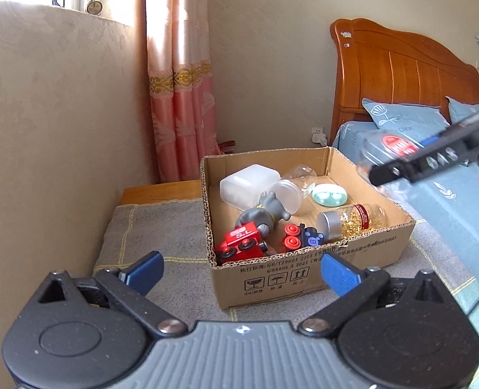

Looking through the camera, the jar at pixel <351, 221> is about 0.290m away.
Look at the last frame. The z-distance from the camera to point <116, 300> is 0.071m.
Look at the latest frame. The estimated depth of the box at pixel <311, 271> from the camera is 0.241m.
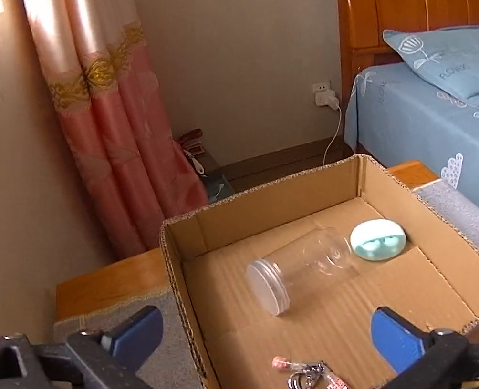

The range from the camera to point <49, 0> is 0.431m.
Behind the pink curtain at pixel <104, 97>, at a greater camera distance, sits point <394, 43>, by 0.556m.
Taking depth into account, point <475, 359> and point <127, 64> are 0.737m apart.
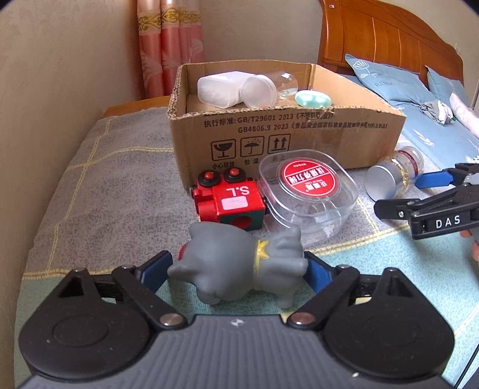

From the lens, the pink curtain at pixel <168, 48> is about 0.516m away.
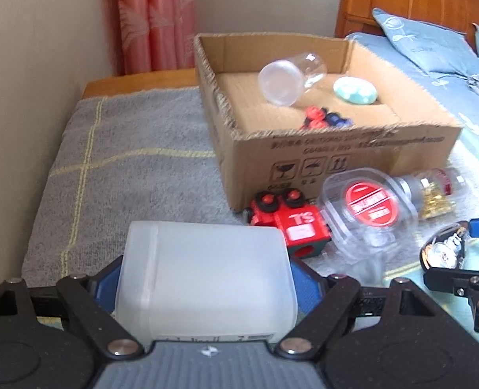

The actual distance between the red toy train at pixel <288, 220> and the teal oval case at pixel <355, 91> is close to 0.239m.
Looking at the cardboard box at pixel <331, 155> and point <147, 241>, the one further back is the cardboard box at pixel <331, 155>.
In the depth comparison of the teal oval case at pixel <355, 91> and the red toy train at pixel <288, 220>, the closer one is the red toy train.
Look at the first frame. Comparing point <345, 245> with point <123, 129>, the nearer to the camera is point <345, 245>.
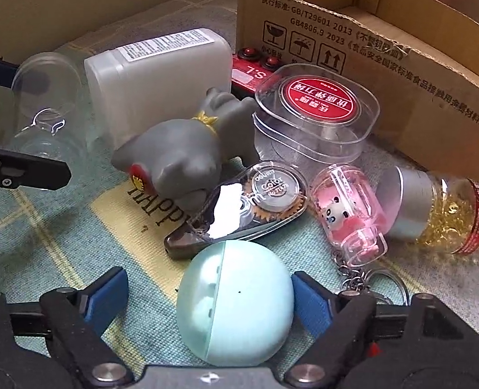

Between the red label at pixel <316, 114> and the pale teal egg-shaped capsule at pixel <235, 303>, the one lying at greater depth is the red label.
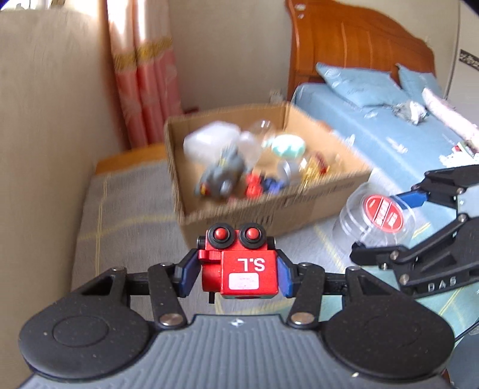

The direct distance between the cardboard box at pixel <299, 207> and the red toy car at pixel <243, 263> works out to 0.146m.
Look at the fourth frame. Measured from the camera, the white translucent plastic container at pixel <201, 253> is 0.130m away.
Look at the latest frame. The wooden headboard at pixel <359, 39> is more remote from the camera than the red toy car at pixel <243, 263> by 0.907m.
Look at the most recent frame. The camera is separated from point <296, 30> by 0.959m.
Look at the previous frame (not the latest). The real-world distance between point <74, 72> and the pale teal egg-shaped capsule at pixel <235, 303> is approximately 0.187m.
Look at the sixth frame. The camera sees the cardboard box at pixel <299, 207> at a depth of 0.249m.
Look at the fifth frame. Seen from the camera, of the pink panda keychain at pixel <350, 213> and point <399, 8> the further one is point <399, 8>.
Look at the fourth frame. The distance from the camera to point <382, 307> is 0.084m.
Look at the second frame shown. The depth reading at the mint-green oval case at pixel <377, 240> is 0.342m.
